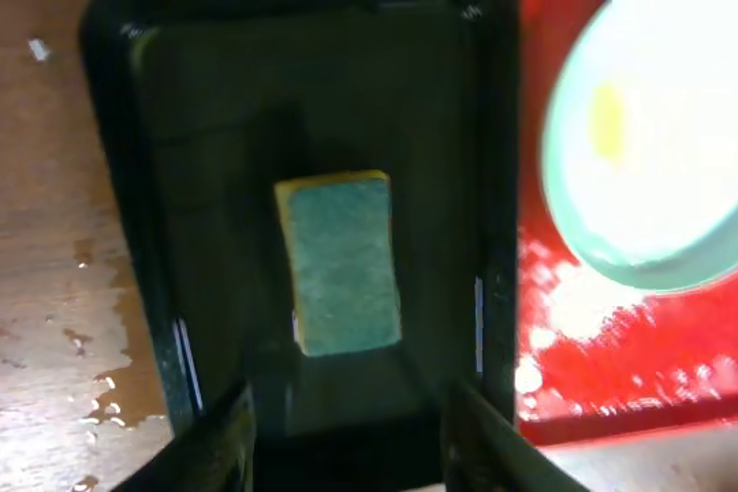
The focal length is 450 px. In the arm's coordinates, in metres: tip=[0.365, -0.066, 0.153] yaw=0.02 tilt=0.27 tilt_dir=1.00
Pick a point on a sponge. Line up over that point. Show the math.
Sponge: pixel (339, 260)
Going straight down, the gripper lands at: (309, 253)
Error right in the image ≈ 0.015 m
Error up in the image ≈ -0.004 m
Image right, in the arm's axes = (cos(yaw), sin(yaw)) = (cos(0.02), sin(0.02)) = (1.000, 0.020)
Image up, in the arm's axes = (-sin(yaw), cos(yaw)) = (-0.020, 1.000)
Move = error right × image right + error up × image up = 0.015 × (1.000, 0.020) + (-0.004) × (-0.020, 1.000) = (0.015, -0.004) m
Target = tip + move = (0.365, -0.066) + (0.015, -0.004) = (0.380, -0.070) m
Distance to move = √(0.015² + (-0.004)²) = 0.016 m
Lined up before the move (within 0.02 m)? 0.016 < 0.02, so yes
